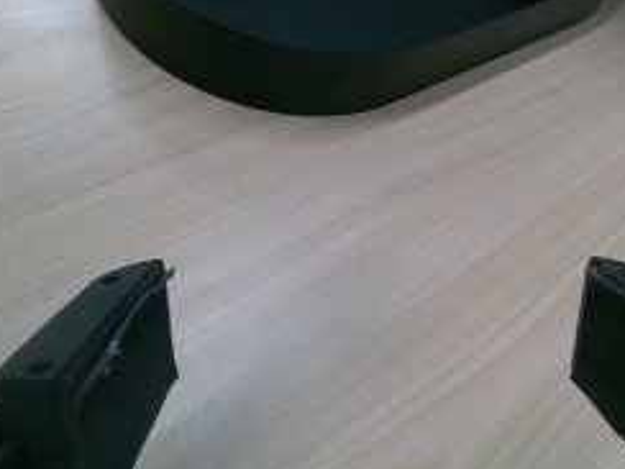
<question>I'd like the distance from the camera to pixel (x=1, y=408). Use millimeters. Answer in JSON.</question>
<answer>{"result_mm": 63}</answer>
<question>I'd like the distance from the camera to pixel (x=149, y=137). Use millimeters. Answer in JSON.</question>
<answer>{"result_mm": 182}</answer>
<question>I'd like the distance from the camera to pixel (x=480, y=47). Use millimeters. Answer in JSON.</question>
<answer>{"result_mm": 233}</answer>
